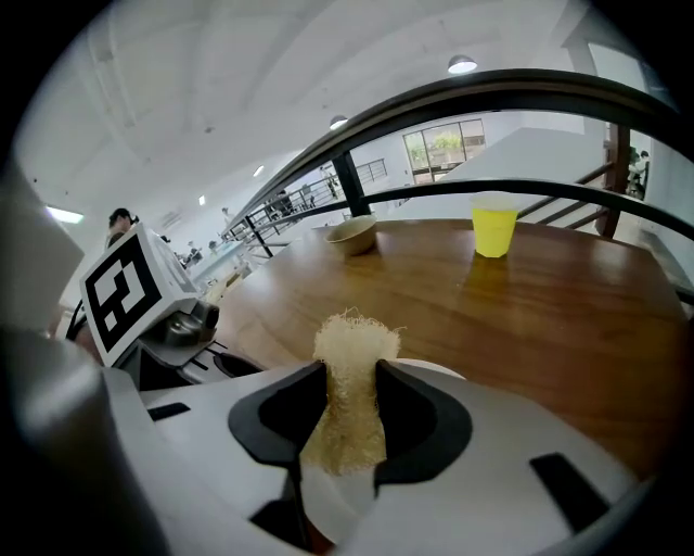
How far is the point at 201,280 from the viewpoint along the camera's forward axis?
1310 mm

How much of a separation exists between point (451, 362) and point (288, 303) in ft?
0.864

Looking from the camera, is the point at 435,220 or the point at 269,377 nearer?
the point at 269,377

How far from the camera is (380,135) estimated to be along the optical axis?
340 millimetres

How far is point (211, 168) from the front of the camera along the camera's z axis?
2755 millimetres

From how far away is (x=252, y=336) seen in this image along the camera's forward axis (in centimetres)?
25.5

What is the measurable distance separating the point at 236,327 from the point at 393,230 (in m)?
0.405

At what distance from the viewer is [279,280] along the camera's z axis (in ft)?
1.263

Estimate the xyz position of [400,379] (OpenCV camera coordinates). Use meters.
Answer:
(0.024, 0.048, 0.070)

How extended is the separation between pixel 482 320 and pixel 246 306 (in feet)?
1.418

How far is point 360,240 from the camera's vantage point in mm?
309

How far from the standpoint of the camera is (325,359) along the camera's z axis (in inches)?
3.68

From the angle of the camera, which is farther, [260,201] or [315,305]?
[260,201]

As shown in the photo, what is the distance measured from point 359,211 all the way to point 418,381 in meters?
0.590

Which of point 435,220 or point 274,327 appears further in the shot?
point 435,220

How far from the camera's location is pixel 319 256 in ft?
1.325

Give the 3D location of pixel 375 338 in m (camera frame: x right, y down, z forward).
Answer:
(0.016, 0.035, 0.096)
